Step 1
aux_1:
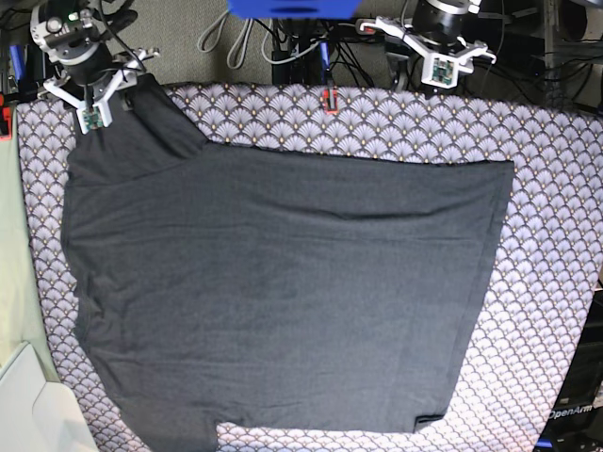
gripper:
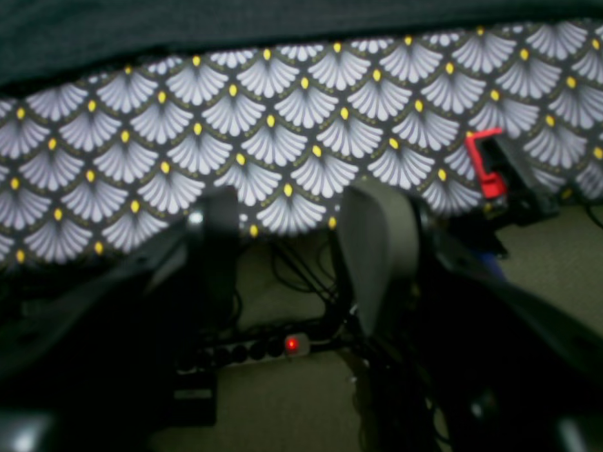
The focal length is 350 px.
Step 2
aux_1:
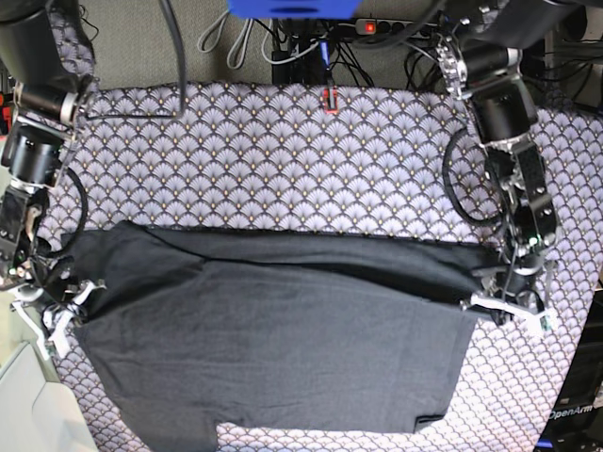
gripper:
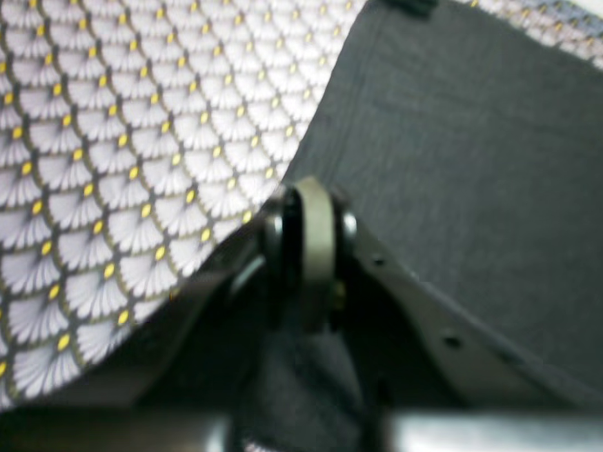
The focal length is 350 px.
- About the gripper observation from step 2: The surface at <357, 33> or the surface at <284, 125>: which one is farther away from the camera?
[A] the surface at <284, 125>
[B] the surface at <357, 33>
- B
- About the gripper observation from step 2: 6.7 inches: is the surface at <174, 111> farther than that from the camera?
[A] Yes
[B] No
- A
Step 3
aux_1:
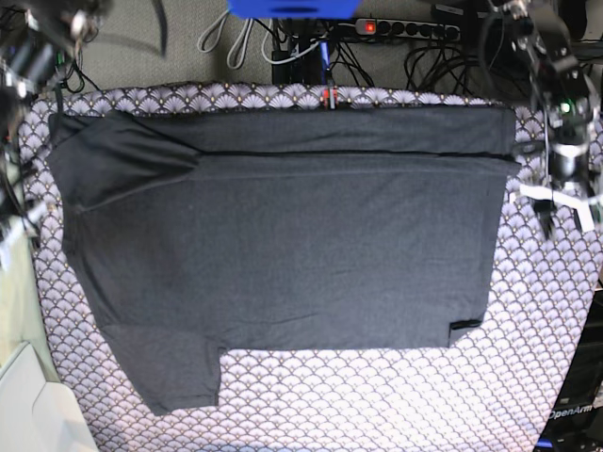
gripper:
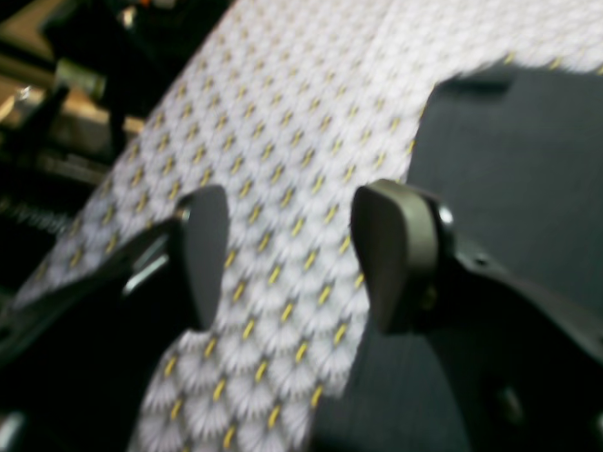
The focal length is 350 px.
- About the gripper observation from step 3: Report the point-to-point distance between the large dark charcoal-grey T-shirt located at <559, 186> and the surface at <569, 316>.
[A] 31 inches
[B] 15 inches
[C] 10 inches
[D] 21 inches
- C
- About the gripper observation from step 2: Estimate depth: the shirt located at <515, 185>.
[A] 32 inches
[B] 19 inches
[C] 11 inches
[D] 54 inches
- C
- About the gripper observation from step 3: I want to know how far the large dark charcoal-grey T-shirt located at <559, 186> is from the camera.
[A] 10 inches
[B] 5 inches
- A
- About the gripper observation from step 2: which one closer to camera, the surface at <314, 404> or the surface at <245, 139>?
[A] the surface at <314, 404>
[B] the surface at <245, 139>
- A
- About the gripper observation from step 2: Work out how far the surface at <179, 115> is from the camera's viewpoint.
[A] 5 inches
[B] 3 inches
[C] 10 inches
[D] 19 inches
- C
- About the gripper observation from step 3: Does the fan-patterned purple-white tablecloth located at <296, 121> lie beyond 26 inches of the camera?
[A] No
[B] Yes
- A
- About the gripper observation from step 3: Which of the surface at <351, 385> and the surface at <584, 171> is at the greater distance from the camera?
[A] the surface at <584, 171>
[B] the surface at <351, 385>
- A
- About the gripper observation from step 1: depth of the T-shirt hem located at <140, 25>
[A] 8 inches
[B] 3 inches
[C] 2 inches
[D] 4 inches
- A
